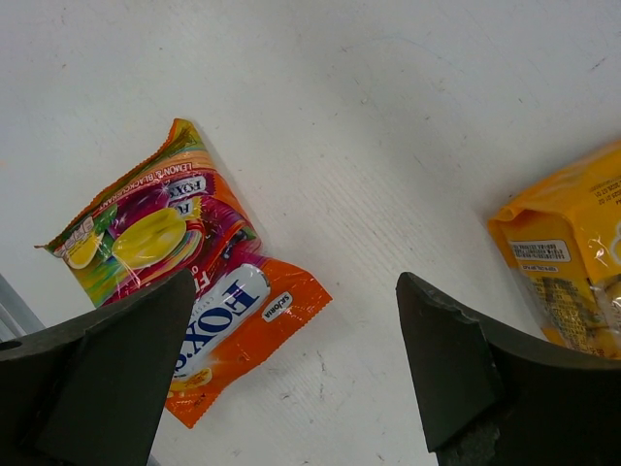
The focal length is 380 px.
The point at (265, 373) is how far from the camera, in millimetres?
275 mm

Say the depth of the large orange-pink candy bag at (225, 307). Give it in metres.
0.231 m

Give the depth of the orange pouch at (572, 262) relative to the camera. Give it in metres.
0.205 m

